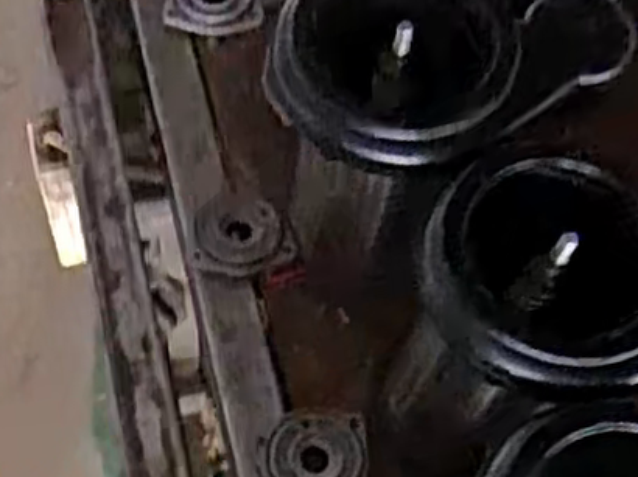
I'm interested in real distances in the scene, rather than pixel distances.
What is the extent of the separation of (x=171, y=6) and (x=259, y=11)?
6.1 centimetres

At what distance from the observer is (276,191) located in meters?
0.66

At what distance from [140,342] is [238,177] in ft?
0.42

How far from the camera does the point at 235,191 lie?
0.66 meters

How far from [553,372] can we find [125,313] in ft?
0.93

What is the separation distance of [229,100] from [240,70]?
0.079ft

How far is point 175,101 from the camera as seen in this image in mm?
705

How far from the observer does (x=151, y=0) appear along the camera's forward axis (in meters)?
0.73

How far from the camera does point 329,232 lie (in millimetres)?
641

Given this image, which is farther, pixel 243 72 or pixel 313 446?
pixel 243 72

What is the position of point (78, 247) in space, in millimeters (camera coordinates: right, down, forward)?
(-218, 8, 924)

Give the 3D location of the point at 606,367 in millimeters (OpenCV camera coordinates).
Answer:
(120, 55, 438)

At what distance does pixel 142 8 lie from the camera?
0.73 metres

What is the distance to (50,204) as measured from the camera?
0.87 m

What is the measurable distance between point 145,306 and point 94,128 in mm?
129

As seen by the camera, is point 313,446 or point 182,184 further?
point 182,184

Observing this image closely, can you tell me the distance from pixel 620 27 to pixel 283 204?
0.23 m

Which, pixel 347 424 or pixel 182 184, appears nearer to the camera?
pixel 347 424

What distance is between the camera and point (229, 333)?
63.4 cm

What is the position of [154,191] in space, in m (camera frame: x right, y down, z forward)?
(-0.134, -0.038, 0.834)

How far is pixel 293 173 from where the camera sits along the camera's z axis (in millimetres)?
660
